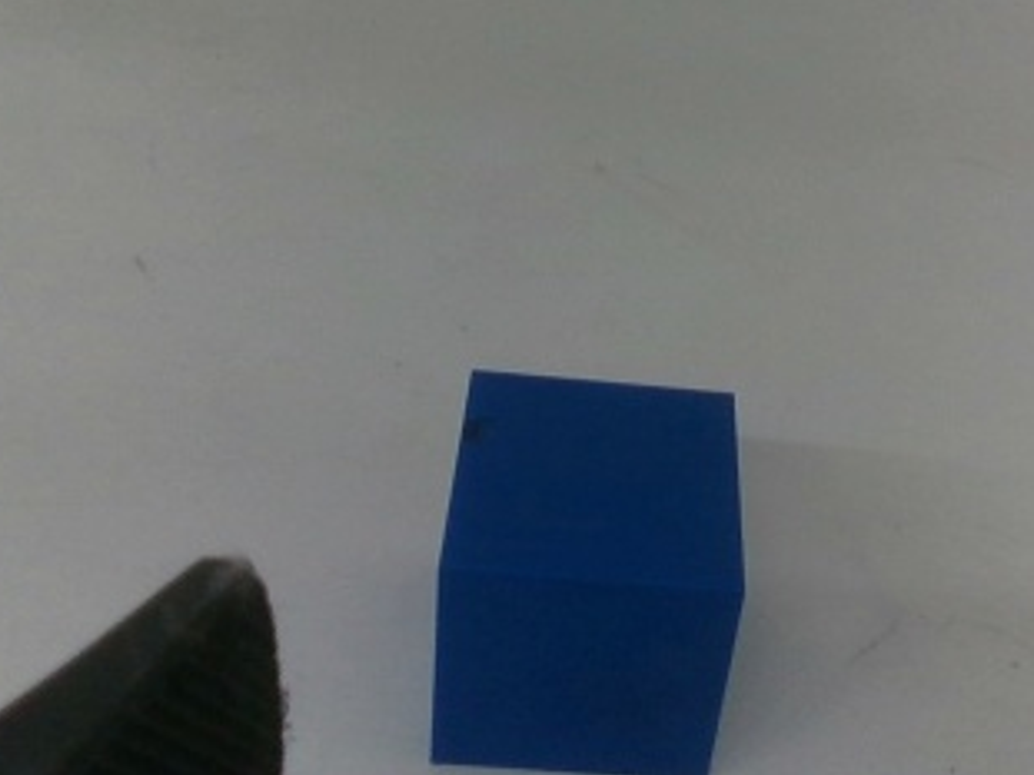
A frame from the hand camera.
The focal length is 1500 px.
how wide is the blue cube, more than 9.9 centimetres? no
Let me know the length of the blue cube. Roughly is fine. Say it as you would aloud. seven centimetres
Find the depth of the blue cube. Roughly is fine. Say it as you would aloud. twenty-four centimetres
